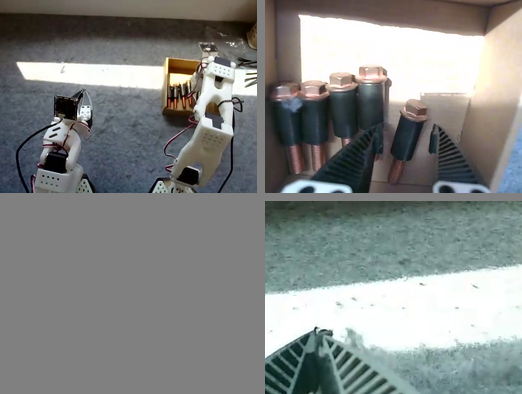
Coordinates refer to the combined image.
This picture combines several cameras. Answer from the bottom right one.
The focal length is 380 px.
Query: How far from the camera would you say the grey carpet seen at column 325, row 245 is, in m? A rough figure will do. Leave out the unit.
Result: 0.35
Query: How far from the camera would you say the spot at pixel column 400, row 263 is, in m? A rough figure will do. Leave out the unit.
Result: 0.34
Query: How far from the camera would you say the spot at pixel column 342, row 209 is, in m? A rough figure will do. Leave out the unit.
Result: 0.39
Query: How far from the camera would you say the spot at pixel column 354, row 284 is, in m? A rough figure will do. Leave out the unit.
Result: 0.32
Query: How far from the camera would you say the spot at pixel column 389, row 303 is, in m? A rough figure will do. Leave out the unit.
Result: 0.30
Query: How far from the camera would you say the spot at pixel column 380, row 262 is, in m? A rough figure will do. Leave out the unit.
Result: 0.34
Query: depth of the spot at pixel column 380, row 211
Answer in m. A rough figure will do. Leave out the unit.
Result: 0.39
Query: distance camera the spot at pixel column 266, row 332
Answer in m. A rough figure will do. Leave out the unit.
Result: 0.27
